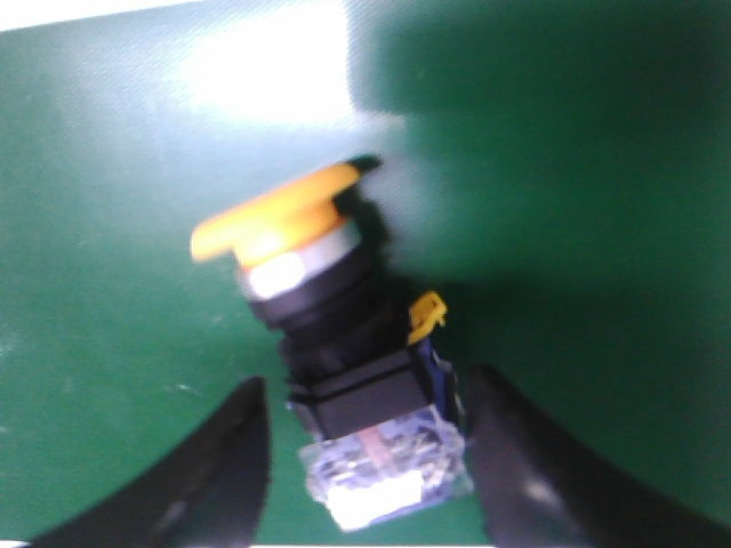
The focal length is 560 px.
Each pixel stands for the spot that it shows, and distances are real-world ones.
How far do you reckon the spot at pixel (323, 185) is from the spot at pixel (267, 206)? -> About 0.5 inches.
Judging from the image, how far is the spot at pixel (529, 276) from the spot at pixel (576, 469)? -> Roughly 2.4 inches.
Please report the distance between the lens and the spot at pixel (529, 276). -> Around 5.5 inches.
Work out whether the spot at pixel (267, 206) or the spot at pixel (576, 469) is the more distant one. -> The spot at pixel (267, 206).
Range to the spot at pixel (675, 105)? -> Its depth is about 5.0 inches.
